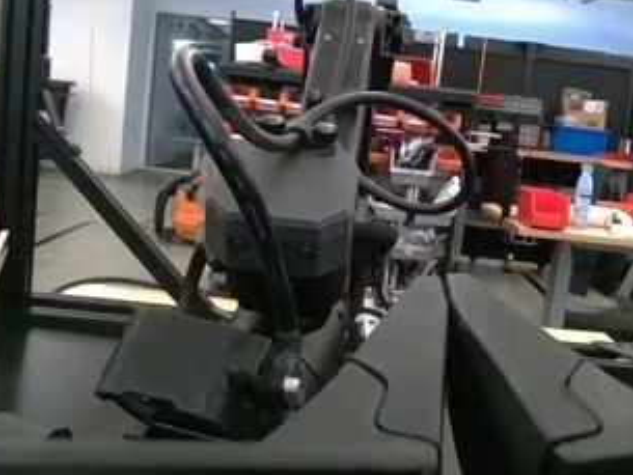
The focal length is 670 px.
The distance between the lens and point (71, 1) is 488.7 cm.
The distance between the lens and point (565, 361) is 7.2 cm.
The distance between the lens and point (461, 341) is 8.5 cm.
